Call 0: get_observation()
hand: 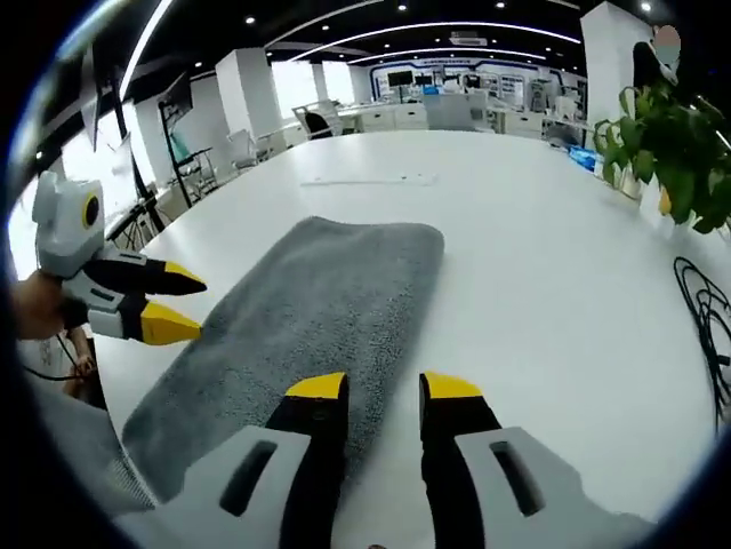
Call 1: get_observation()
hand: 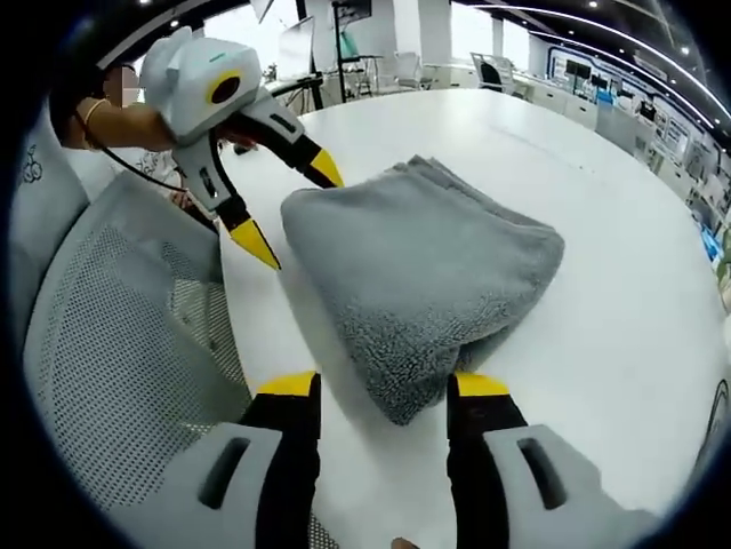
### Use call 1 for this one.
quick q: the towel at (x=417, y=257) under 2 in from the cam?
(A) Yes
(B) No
B

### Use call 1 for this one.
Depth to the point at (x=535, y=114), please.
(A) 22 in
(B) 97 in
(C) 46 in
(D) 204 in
A

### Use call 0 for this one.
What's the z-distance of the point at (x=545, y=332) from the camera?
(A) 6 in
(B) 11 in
A

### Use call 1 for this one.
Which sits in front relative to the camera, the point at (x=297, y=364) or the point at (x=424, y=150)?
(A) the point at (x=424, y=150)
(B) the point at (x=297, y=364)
B

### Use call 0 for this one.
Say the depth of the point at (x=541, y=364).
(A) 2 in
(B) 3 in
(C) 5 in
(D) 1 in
C

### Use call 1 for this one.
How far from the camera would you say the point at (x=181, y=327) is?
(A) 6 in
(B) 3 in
A

